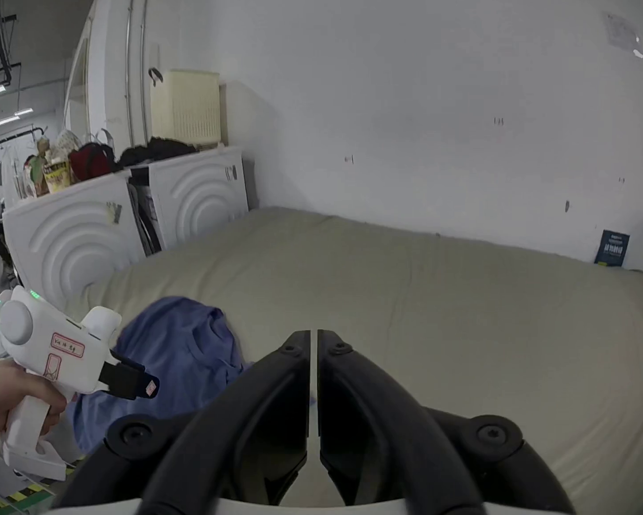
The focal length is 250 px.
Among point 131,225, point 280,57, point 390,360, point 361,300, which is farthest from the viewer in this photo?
point 280,57

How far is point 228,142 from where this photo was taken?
1446 millimetres

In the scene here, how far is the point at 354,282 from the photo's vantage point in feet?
2.188

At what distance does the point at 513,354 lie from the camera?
387 millimetres

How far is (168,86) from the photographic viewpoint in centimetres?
93.8

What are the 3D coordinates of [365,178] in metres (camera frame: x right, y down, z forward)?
(0.202, -0.352, 1.086)

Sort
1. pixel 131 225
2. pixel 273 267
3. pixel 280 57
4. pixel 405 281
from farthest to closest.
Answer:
pixel 280 57, pixel 131 225, pixel 273 267, pixel 405 281

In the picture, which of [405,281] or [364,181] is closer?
[405,281]

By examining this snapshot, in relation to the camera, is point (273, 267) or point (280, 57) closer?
point (273, 267)

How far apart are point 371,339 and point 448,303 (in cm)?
22.7

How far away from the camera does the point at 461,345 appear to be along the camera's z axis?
1.441 ft

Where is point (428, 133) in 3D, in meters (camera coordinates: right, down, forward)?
(0.430, -0.481, 0.858)

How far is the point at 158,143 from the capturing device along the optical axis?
99.5cm

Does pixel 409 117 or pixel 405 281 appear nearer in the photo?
pixel 405 281

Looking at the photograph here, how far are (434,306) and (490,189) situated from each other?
0.601 m

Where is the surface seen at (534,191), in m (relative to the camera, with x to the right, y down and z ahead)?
(0.826, -0.223, 0.720)

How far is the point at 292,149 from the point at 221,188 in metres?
0.422

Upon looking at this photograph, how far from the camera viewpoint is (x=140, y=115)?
1.315 metres

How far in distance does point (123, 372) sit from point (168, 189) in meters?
0.946

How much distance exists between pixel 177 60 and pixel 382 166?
1.852 m

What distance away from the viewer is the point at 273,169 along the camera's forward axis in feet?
4.430

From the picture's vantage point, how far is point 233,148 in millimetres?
1200

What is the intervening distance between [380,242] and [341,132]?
1.815ft
